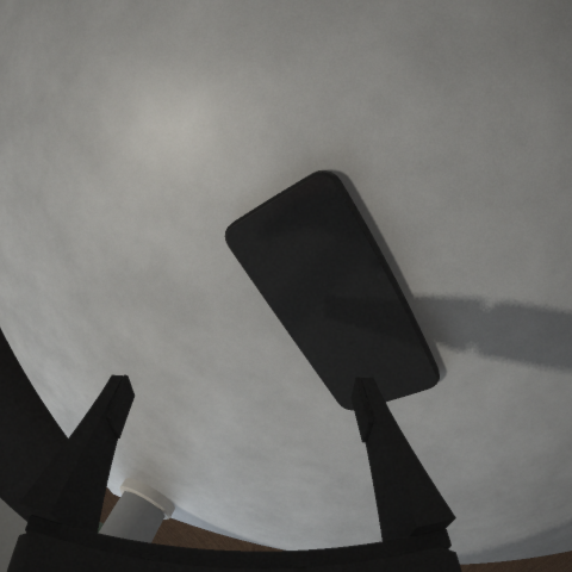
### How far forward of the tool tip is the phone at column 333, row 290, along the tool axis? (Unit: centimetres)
6.2 cm

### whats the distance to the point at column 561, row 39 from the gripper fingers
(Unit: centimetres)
21.0 cm

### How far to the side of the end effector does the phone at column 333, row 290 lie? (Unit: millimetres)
44 mm right

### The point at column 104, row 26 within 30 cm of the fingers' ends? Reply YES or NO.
YES

